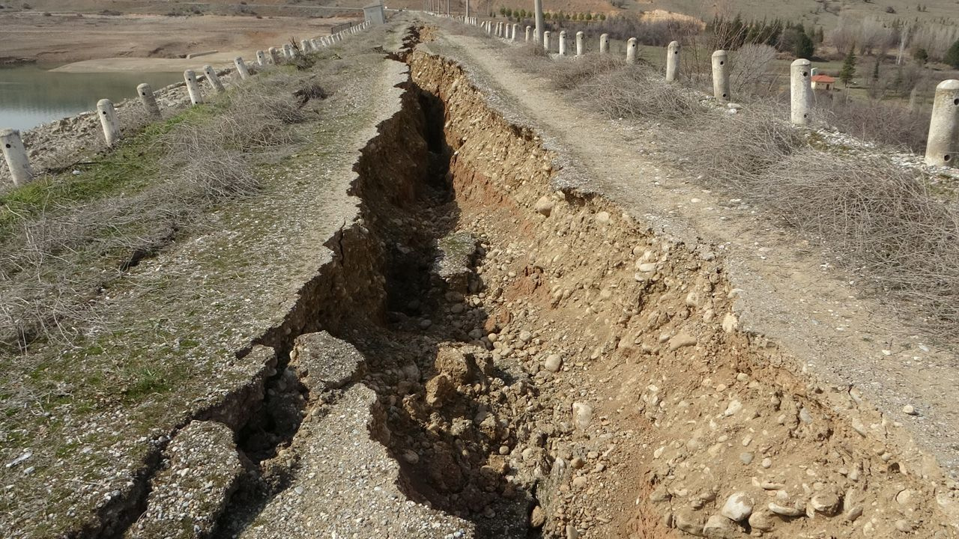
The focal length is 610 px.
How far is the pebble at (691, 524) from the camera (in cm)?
378.9
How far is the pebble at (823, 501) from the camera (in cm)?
321.7
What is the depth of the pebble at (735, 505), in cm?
359.6
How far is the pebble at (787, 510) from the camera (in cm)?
336.3
